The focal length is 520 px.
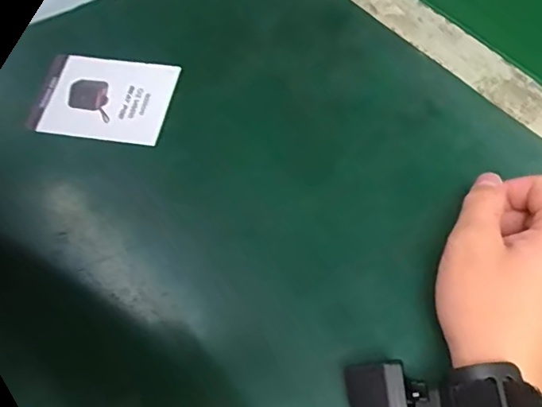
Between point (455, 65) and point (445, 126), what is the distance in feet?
0.180

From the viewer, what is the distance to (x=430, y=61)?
1.249ft

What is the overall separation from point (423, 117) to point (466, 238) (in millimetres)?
137

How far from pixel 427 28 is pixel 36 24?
0.317 meters

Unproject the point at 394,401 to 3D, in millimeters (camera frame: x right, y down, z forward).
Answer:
(60, 95, 253)

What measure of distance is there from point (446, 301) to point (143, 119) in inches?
9.32

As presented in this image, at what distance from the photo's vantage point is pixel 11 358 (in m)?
0.326

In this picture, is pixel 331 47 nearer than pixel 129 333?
No

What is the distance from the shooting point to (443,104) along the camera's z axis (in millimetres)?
366

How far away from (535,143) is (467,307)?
152mm

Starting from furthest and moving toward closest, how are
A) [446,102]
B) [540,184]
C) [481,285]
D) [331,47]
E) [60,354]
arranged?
[331,47], [446,102], [60,354], [540,184], [481,285]

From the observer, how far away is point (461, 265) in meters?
0.250

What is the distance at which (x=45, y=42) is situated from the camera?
0.417m

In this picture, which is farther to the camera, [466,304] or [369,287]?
[369,287]

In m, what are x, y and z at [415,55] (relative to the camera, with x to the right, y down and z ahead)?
(0.106, -0.108, 0.382)

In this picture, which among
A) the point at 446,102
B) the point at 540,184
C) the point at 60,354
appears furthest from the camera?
the point at 446,102

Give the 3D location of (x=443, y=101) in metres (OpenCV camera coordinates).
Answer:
(0.121, -0.072, 0.366)

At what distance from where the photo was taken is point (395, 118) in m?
0.368

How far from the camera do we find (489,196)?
0.889ft

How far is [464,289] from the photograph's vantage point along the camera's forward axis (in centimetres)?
24.7

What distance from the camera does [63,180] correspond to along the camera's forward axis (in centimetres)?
39.8

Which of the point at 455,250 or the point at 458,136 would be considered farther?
the point at 458,136

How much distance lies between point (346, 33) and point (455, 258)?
0.226 meters
